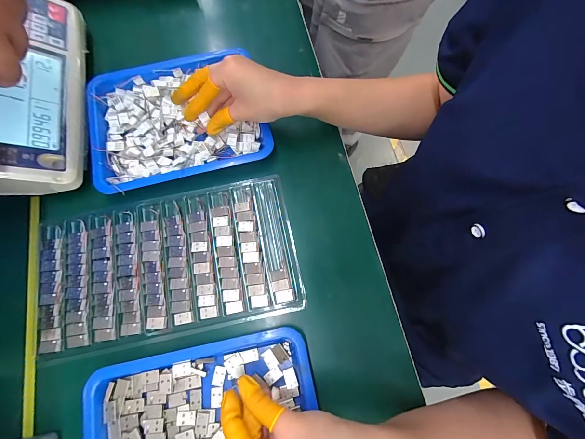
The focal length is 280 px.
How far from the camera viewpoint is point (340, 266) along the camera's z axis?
0.34 metres

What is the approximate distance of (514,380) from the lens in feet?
0.65

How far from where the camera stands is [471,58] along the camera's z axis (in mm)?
245

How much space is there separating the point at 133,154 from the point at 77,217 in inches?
3.93

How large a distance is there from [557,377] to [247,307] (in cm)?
25.1

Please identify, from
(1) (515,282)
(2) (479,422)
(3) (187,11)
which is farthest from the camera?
(3) (187,11)

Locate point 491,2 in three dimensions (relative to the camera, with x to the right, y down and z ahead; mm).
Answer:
(160, -175, 230)

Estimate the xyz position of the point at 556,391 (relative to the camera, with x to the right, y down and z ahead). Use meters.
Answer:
(0.156, 0.102, 0.168)

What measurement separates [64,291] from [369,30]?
0.61 meters

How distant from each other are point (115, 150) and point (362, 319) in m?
0.36

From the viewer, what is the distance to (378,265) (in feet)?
1.09

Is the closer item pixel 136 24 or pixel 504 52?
pixel 504 52

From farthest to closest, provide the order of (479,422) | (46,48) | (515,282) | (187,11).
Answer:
1. (187,11)
2. (46,48)
3. (479,422)
4. (515,282)

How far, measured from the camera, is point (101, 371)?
0.28m

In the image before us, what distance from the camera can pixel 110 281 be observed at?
1.053 ft

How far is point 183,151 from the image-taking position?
1.180 feet

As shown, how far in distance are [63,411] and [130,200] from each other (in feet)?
0.76

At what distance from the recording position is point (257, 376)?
296 mm

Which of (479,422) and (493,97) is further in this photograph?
(479,422)

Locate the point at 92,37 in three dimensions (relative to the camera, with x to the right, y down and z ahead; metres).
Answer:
(-0.324, -0.295, 0.463)

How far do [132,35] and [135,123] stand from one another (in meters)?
0.22

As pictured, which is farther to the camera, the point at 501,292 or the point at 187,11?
the point at 187,11

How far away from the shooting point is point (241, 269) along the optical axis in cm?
32.5
